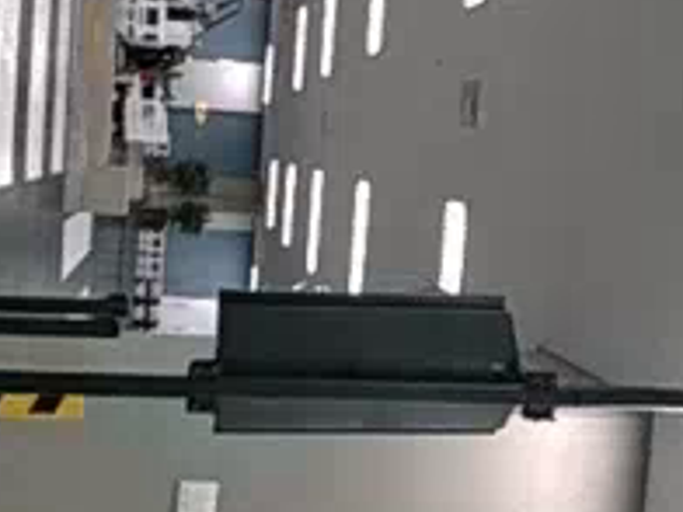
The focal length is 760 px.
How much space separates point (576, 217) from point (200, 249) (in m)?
8.22

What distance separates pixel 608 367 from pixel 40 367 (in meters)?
2.01

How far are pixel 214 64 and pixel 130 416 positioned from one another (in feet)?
28.98

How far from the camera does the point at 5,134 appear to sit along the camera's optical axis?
3.88 m

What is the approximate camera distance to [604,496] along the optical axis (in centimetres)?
262.0

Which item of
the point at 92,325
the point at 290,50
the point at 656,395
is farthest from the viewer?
the point at 290,50

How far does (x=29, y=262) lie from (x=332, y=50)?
4407 mm

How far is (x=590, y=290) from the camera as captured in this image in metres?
3.05

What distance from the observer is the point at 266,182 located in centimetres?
1070.9

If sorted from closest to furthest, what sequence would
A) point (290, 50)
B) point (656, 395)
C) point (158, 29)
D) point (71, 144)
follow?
point (656, 395) < point (71, 144) < point (158, 29) < point (290, 50)

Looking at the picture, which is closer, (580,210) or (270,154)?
(580,210)

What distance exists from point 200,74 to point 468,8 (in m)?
6.72

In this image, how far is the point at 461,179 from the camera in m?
4.40

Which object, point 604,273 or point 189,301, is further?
point 189,301

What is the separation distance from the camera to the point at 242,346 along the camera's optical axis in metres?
1.68

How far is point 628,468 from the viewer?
2.63 metres

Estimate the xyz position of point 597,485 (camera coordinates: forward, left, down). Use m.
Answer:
(2.612, -0.821, 0.743)

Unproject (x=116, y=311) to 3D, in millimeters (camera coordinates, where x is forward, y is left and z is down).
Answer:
(2567, 782, 192)

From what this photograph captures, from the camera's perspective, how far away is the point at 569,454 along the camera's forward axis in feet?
8.47

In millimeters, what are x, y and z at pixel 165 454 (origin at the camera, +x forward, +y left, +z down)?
(2337, 549, 611)

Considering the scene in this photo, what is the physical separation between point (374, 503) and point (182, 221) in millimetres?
8616

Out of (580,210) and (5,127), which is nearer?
(580,210)

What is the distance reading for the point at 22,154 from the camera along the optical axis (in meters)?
4.34
